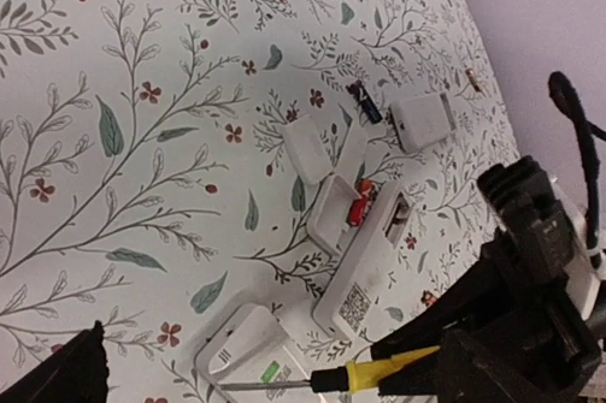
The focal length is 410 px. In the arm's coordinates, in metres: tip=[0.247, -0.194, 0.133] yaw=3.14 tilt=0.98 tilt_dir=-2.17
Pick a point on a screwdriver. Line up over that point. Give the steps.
Screwdriver: pixel (351, 378)
Spot straight below the gripper: (108, 310)
Error right in the picture ≈ 0.099 m
Error up in the picture ≈ -0.034 m
Picture right, in the arm's axes = (cos(yaw), sin(yaw)) = (cos(3.14), sin(3.14)) = (-1.000, 0.002)
Picture up, in the arm's axes = (-sin(yaw), cos(yaw)) = (-0.002, -1.000)
Move = error right × picture right + error up × picture up = 0.099 × (-1.000, 0.002) + (-0.034) × (-0.002, -1.000) = (-0.099, 0.034) m
Goal = tip + move = (0.247, -0.194) + (-0.099, 0.034) = (0.148, -0.160) m
Length of the move = √((-0.099)² + 0.034²) = 0.105 m
Already lined up (within 0.02 m)? 0.105 ≥ 0.02, so no
